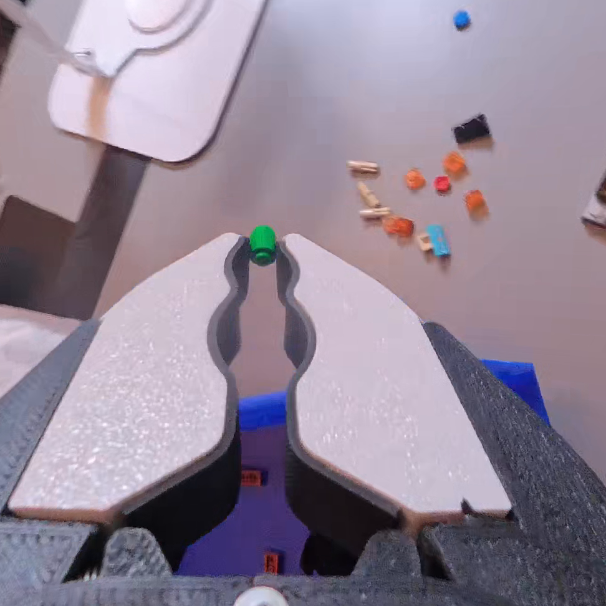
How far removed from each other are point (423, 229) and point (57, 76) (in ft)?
1.040

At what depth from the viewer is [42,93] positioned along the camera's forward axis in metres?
0.389

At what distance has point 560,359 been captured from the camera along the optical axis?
0.781 ft

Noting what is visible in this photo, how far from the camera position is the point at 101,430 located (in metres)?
0.073

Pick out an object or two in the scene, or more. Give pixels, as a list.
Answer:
- blue bin [508,374]

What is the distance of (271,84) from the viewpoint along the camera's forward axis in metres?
0.308

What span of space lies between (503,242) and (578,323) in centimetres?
4.9

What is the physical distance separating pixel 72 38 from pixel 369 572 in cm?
44.1

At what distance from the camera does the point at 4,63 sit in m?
0.447

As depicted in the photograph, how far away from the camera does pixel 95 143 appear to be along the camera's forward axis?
0.361m

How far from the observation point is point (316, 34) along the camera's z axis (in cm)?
29.9

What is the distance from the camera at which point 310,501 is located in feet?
0.246

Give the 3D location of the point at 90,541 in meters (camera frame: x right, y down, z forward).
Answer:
(-0.026, 0.029, 0.061)

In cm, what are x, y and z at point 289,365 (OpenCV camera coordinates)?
(-1.0, 3.4, 28.8)
